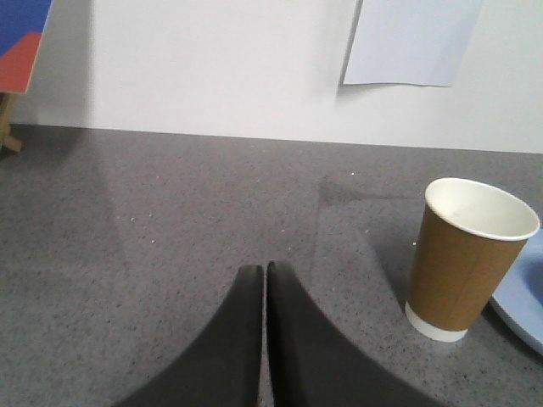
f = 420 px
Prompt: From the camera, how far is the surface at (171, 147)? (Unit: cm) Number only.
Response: 67.8

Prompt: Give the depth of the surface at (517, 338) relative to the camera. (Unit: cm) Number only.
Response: 39.4

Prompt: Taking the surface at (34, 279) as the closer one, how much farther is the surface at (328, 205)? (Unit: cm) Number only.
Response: 15.9

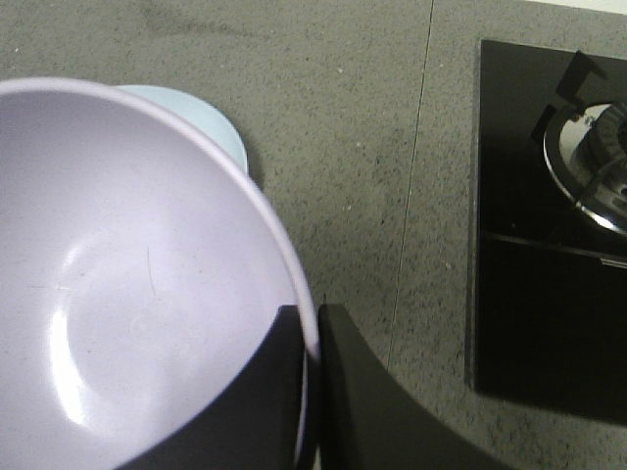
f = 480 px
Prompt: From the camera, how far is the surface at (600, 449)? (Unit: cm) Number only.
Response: 31.2

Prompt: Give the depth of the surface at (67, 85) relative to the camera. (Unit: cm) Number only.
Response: 11.9

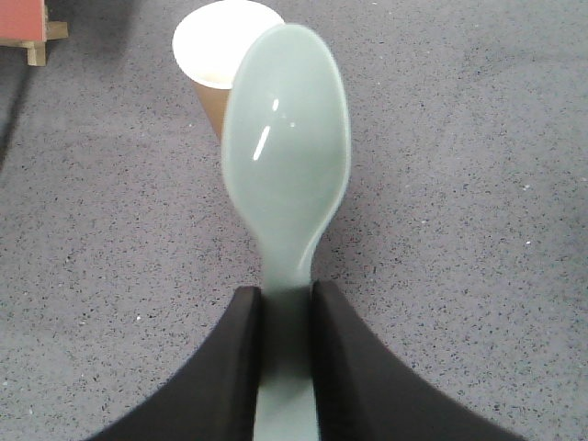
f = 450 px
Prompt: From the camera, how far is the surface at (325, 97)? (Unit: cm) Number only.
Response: 14.7

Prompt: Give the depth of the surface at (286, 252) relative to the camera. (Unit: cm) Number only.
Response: 12.7

